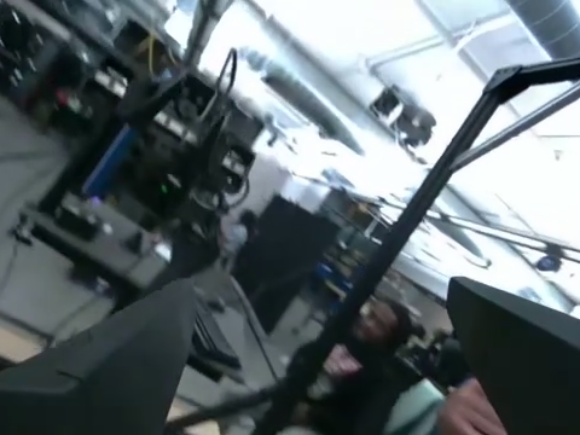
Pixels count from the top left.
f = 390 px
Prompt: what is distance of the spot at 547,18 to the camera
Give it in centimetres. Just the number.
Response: 173.7

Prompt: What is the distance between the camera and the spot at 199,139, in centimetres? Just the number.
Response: 40.9

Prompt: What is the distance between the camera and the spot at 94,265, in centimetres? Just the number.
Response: 105.9

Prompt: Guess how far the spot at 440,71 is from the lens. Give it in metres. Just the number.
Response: 3.171

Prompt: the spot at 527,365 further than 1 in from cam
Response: Yes.

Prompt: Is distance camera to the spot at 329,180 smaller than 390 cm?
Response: No.

